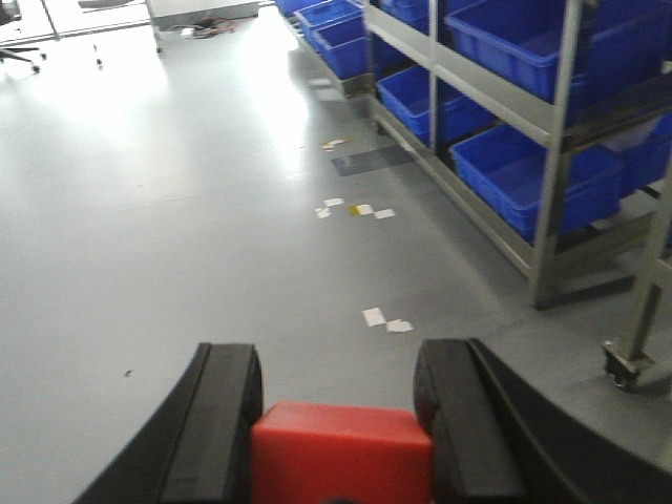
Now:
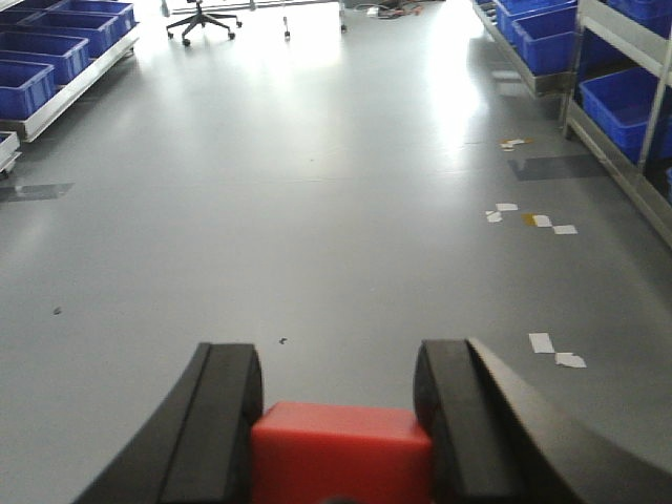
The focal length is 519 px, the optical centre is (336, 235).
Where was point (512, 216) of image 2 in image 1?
[340, 209]
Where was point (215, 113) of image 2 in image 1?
[27, 152]
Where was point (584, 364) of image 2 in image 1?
[410, 327]
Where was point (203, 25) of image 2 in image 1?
[1, 61]
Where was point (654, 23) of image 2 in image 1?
[418, 24]
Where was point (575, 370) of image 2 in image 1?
[404, 333]
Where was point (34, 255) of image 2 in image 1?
out of view
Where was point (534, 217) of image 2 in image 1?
[358, 207]
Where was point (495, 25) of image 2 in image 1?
[302, 37]
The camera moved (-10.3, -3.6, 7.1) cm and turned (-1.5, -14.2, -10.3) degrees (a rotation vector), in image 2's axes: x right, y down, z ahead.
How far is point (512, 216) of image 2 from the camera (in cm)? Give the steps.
Match in image 1: (340, 209)
Lens distortion: small
Without the rotation = (340, 209) rotated by (1.5, 14.2, 10.3) degrees = (477, 207)
Parallax in x = 477 - 512 = -35 px
Pixels from centre = 477 - 336 = 141 px
Depth = (focal length * move right - pixels from centre * move ahead) / parallax = (519 * (-10.3) - 141 * 7.1) / (-35) = (-5345.7 - 1001.1) / (-35) = -6346.8 / (-35) = 181.3 cm
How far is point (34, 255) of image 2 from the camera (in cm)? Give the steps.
Match in image 1: out of view, so can't triangulate
Depth by eye: about 191.2 cm
